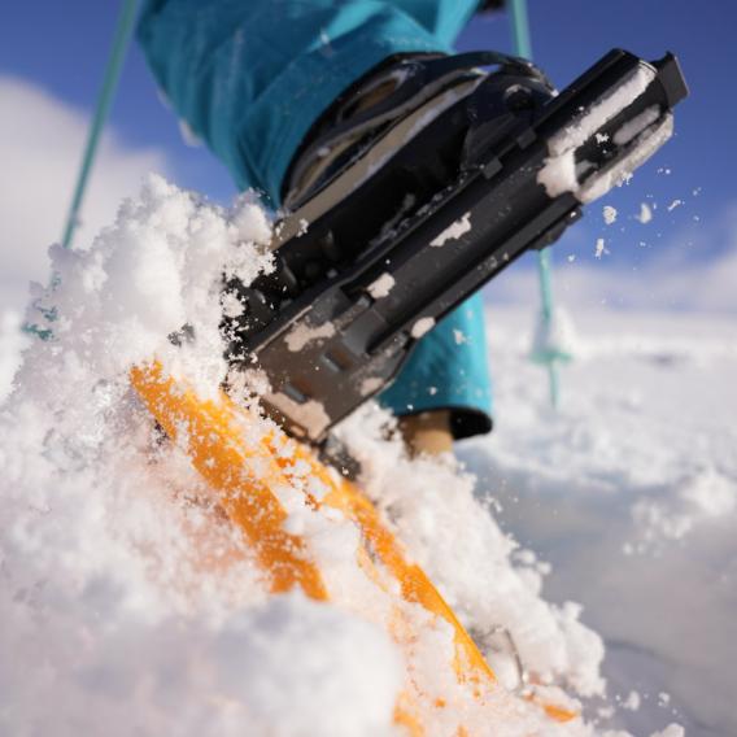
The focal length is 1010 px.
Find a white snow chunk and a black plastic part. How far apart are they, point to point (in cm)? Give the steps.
White snow chunk: pixel (308, 335), depth ≈ 53.0 cm
Black plastic part: pixel (424, 240), depth ≈ 53.0 cm
Offset in the image plane ≈ 7.9 cm
Depth offset = 53.0 − 53.0 = 0.0 cm
Total distance = √(offset in the image plane² + depth offset²) = √(7.9² + 0.0²) = 7.9 cm
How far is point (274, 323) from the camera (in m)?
0.53
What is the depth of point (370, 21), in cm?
69.5
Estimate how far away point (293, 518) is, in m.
0.43
